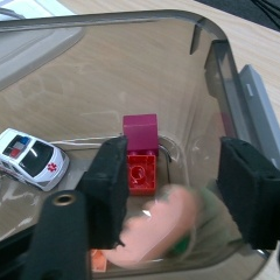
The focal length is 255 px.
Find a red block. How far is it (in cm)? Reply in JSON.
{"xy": [141, 169], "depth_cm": 22.5}
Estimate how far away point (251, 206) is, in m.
0.074
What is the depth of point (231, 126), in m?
0.127
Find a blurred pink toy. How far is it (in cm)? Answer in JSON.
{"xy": [162, 224], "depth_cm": 21.0}
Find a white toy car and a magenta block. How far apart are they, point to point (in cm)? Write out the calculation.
White toy car: at (29, 158), depth ≈ 22.0 cm
Magenta block: at (140, 132), depth ≈ 23.4 cm
Offset in the image plane ≈ 9.8 cm
Depth offset = 23.4 - 22.0 = 1.4 cm
Total distance = √(offset in the image plane² + depth offset²) = √(9.8² + 1.4²) = 9.9 cm
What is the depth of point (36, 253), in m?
0.051
